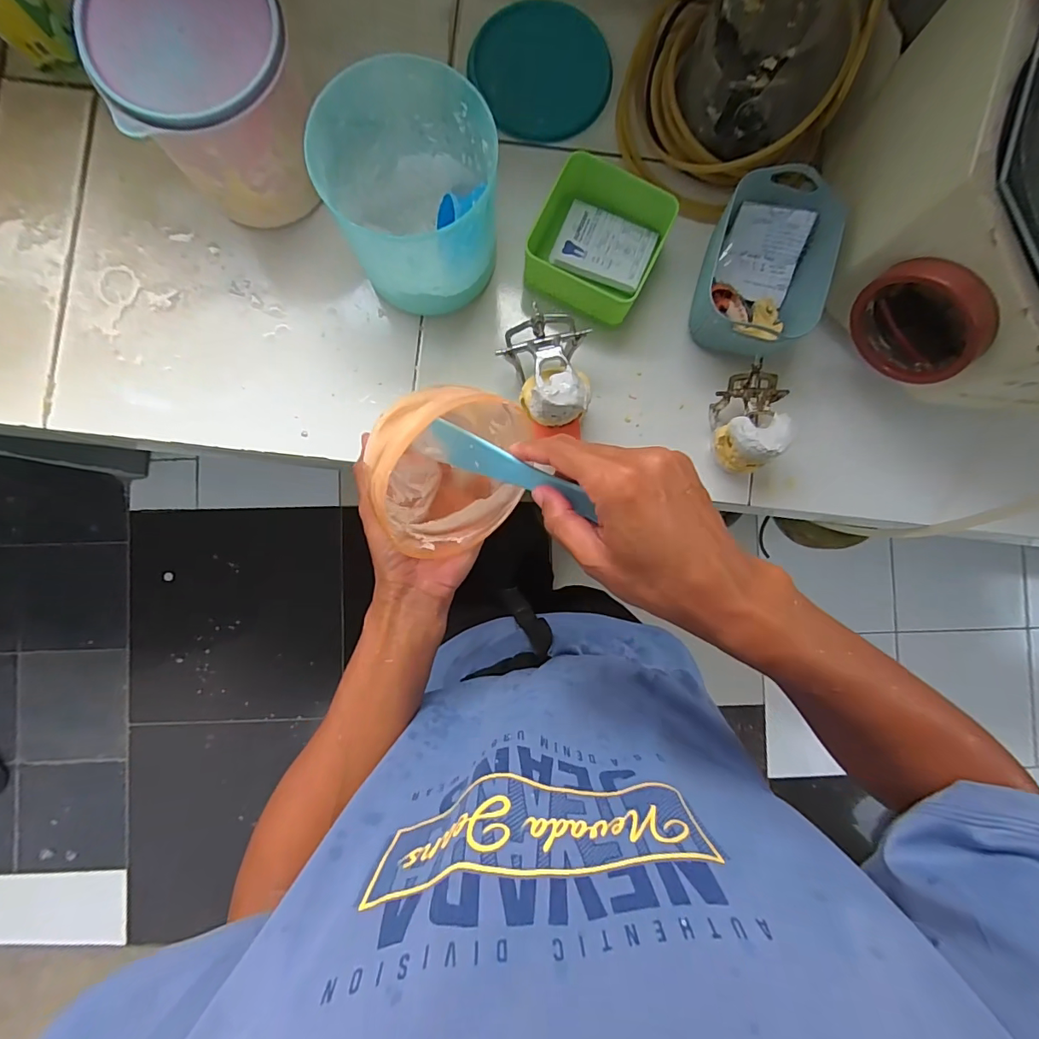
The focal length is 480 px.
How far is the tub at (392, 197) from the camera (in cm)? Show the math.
Edge pixels: (403, 54), (403, 311)
True span ≈ 26.0 cm
Span in the image = 311 - 54 = 257 px
Distance = focal length * true span / span in the image = 480 * 26.0 / 257 = 48.6 cm
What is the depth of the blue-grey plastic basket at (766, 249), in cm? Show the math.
Edge pixels: (796, 163), (744, 358)
True span ≈ 22.2 cm
Span in the image = sqrt((796 - 744)^2 + (358 - 163)^2) = 202 px
Distance = focal length * true span / span in the image = 480 * 22.2 / 202 = 52.8 cm
